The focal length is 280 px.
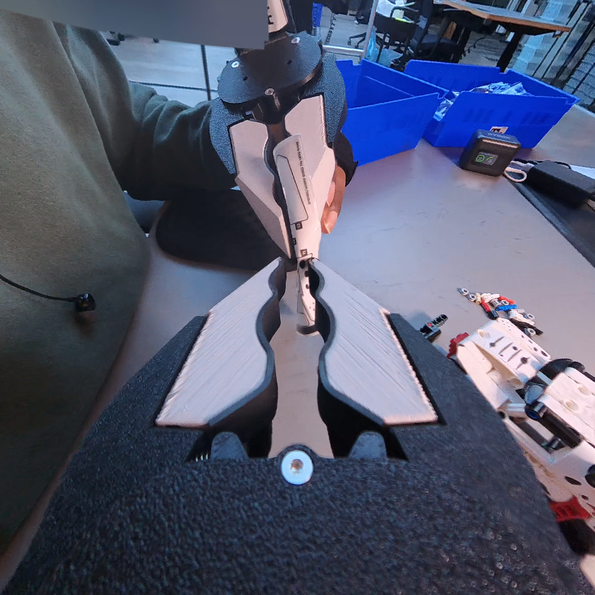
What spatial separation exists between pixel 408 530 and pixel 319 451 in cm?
17.5

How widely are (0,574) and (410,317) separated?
0.332 metres

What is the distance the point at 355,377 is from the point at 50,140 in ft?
0.857

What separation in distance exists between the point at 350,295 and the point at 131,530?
8.5cm

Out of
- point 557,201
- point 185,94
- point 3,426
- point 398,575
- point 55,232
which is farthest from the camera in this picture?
point 185,94

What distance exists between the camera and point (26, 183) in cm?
17.2

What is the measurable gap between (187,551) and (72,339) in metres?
0.199

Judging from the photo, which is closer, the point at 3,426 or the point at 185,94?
the point at 3,426

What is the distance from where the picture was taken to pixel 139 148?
319mm

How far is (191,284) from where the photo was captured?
0.288 m

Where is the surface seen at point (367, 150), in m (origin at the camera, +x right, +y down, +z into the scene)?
(0.120, -0.252, 0.464)

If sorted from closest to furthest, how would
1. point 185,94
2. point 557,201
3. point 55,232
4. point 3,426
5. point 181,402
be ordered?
1. point 181,402
2. point 3,426
3. point 55,232
4. point 557,201
5. point 185,94

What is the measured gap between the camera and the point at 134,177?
0.337 m

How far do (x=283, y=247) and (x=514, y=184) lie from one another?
1.864 feet

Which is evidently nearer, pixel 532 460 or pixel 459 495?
pixel 459 495

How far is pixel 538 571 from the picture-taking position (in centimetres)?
4.1

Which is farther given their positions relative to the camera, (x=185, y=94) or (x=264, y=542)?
(x=185, y=94)

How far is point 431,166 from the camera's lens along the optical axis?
0.513m

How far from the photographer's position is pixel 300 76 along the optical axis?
0.551ft

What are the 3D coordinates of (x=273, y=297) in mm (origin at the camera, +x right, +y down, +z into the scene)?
(-9, 0, 104)

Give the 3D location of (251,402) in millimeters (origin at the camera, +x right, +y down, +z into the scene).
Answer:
(-11, 25, 69)

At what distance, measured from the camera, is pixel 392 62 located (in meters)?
2.054

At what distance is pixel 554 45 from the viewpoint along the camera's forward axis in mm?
3959
